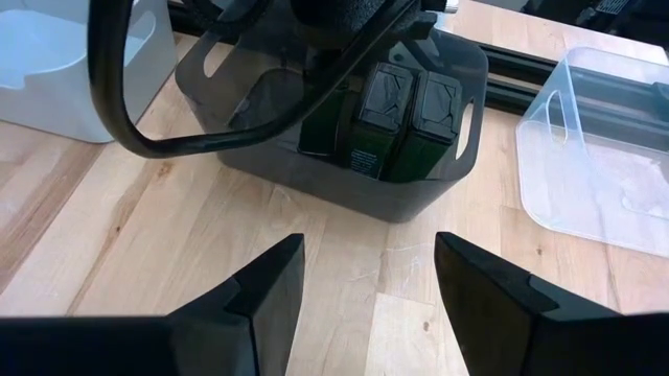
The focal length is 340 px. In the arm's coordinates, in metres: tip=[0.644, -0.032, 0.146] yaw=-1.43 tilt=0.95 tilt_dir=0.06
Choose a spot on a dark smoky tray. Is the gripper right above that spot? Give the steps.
Dark smoky tray: at (383, 196)
Going straight down, the gripper lands at: (330, 332)
Error right in the image ≈ 0.031 m
Error up in the image ≈ 0.078 m
Image right, in the arm's axes = (cos(yaw), sin(yaw)) = (cos(-1.43), sin(-1.43)) = (0.140, -0.990)
Image up, in the arm's axes = (-sin(yaw), cos(yaw)) = (0.990, 0.140)
Move = error right × image right + error up × image up = 0.031 × (0.140, -0.990) + 0.078 × (0.990, 0.140) = (0.082, -0.020) m
Target = tip + move = (0.644, -0.032) + (0.082, -0.020) = (0.726, -0.052) m
Length of the move = √(0.082² + (-0.020)²) = 0.084 m
Lined up (within 0.02 m)? 0.084 ≥ 0.02, so no
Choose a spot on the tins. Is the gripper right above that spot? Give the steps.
Tins: at (385, 98)
Going straight down, the gripper lands at: (330, 332)
Error right in the image ≈ 0.025 m
Error up in the image ≈ 0.121 m
Image right, in the arm's axes = (cos(yaw), sin(yaw)) = (cos(-1.43), sin(-1.43)) = (0.140, -0.990)
Image up, in the arm's axes = (-sin(yaw), cos(yaw)) = (0.990, 0.140)
Move = error right × image right + error up × image up = 0.025 × (0.140, -0.990) + 0.121 × (0.990, 0.140) = (0.123, -0.008) m
Target = tip + move = (0.644, -0.032) + (0.123, -0.008) = (0.767, -0.040) m
Length of the move = √(0.123² + (-0.008)²) = 0.123 m
Lined up (within 0.02 m)? 0.123 ≥ 0.02, so no
